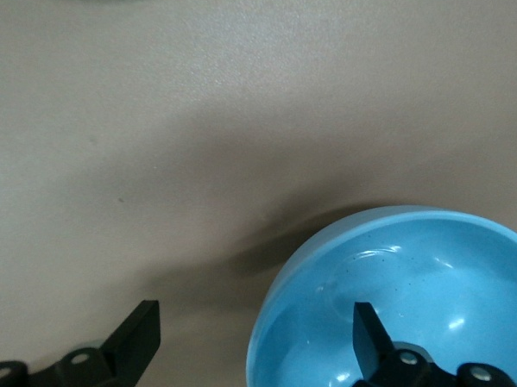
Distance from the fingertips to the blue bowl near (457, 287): 4.0 inches.
